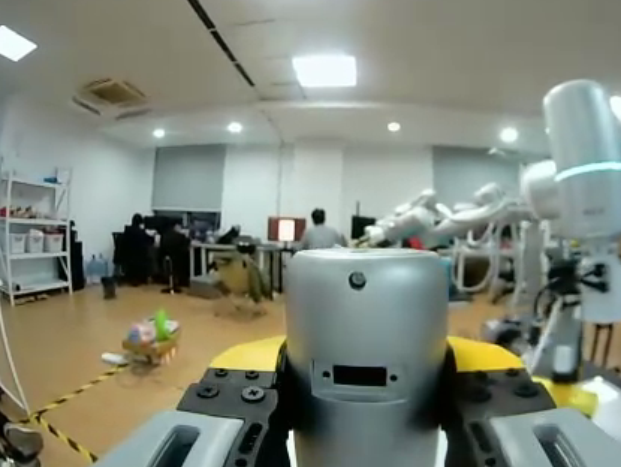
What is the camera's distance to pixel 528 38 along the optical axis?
174.9 centimetres

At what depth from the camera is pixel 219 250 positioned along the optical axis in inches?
185.72

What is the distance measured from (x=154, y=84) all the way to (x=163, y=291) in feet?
9.692

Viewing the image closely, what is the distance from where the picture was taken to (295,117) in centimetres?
404.2

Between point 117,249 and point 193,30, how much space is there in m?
3.872

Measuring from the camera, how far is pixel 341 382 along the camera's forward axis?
77mm

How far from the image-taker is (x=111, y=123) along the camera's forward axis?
400.4 cm

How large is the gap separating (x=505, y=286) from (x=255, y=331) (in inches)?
141.84

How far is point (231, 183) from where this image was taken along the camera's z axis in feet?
16.614

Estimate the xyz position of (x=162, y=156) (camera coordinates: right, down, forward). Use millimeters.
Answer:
(-2732, -1296, 5186)

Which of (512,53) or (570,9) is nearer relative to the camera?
(570,9)

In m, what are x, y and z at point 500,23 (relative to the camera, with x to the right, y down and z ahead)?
(1.378, -1.604, 1.690)

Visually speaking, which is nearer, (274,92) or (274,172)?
(274,92)

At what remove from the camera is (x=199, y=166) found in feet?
16.836

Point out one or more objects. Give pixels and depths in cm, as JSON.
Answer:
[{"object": "probe", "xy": [370, 433], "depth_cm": 7.2}]

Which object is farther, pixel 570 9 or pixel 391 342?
pixel 570 9

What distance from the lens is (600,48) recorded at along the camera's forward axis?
1470 millimetres

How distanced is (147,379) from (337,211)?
354.2 centimetres
